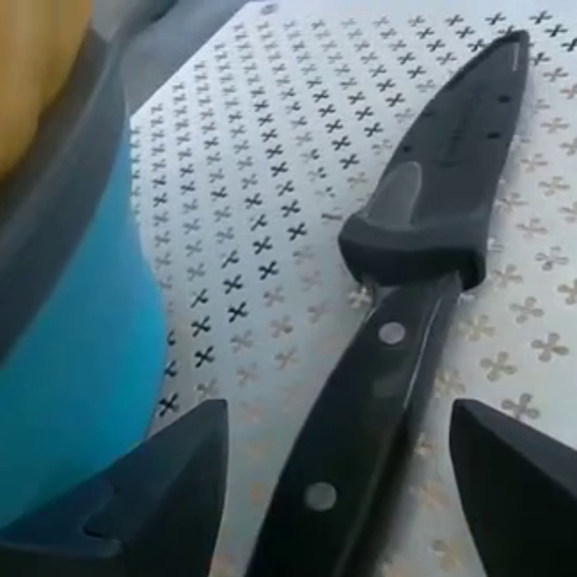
how much to move the arm left or right and up or down so it lines up with the knife near (x=412, y=238)
No need to be exact. Reply in plain English.
=> The gripper is lined up with the knife near (x=412, y=238) once it moves 1 centimetre right and 3 centimetres up.
How far forward until the jaws are level with the knife near (x=412, y=238)? No need to be exact. Reply in plain English.
=> Counting only the direction the gripper points, the knife near (x=412, y=238) is ahead of the jaw tips by 2 centimetres.
